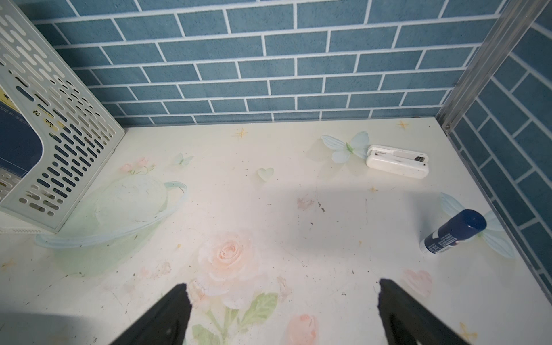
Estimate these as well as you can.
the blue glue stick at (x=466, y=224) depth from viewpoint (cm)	22.4
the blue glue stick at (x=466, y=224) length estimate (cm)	9.4
